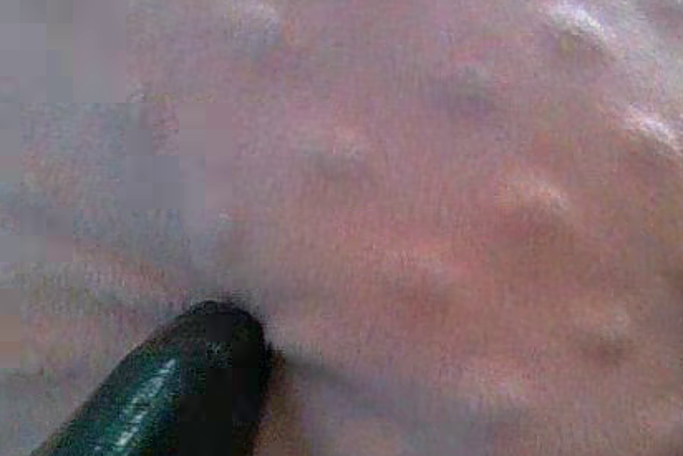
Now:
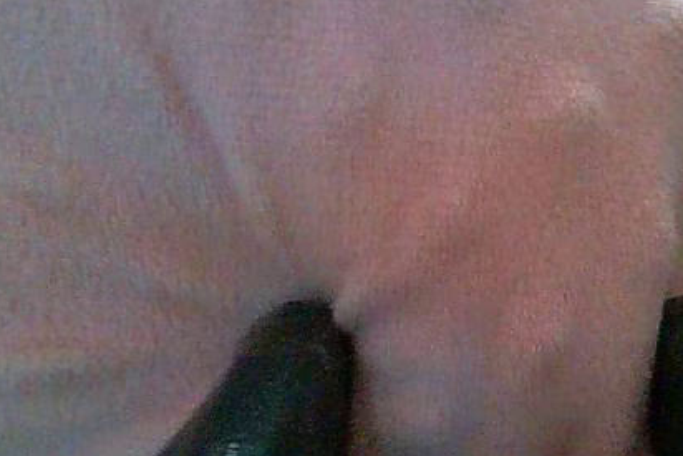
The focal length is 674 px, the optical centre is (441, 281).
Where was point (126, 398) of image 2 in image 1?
out of view
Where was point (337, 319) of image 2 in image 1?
moved
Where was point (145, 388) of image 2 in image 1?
out of view
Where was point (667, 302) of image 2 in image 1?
on the gripper
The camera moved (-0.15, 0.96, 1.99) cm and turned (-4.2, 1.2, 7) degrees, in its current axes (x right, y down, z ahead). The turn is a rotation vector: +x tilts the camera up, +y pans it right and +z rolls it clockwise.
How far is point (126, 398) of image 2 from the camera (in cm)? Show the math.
Same point in image 1: out of view, so can't triangulate
Depth ≈ 9.6 cm
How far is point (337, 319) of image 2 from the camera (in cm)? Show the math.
Same point in image 1: it moved, so can't triangulate
Depth ≈ 8.6 cm
